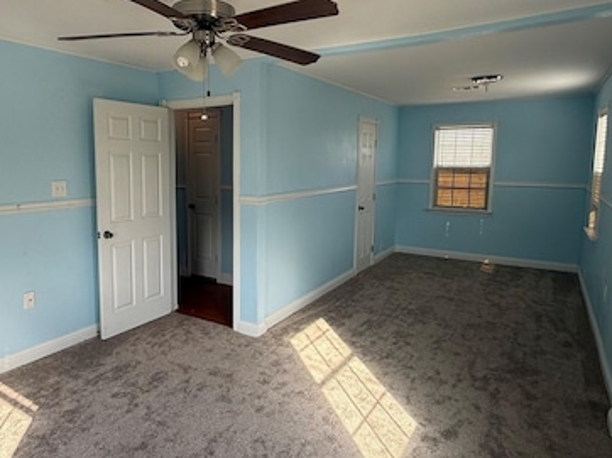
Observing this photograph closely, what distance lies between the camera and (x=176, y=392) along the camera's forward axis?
8.86 ft

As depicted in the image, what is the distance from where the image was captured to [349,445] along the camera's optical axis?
2376 mm

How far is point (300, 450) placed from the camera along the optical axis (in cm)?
229

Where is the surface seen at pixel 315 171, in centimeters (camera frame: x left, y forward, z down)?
(-5, 433, -59)

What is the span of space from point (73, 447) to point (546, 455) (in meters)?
2.45

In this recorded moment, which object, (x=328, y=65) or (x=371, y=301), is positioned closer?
(x=328, y=65)

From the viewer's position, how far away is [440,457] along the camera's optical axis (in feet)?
7.69

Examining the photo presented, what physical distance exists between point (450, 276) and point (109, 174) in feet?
14.2

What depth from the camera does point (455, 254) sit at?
264 inches

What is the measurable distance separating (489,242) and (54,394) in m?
5.77

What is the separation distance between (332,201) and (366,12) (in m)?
2.51

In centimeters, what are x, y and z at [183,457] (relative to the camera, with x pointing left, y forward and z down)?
(64, 215, 115)

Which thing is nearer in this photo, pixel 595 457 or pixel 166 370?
pixel 595 457

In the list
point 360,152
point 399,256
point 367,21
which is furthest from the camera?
point 399,256

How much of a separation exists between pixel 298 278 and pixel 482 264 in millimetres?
3290

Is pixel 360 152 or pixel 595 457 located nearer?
pixel 595 457

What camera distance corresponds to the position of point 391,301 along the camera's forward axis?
185 inches

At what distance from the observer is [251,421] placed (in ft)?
8.17

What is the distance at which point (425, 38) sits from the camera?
2.92 m

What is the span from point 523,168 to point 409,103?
5.74 ft

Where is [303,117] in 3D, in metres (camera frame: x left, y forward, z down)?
(0.06, 3.97, -1.06)

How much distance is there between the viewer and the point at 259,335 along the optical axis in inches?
143

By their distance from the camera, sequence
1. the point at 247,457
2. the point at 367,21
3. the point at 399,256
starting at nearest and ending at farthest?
the point at 247,457, the point at 367,21, the point at 399,256
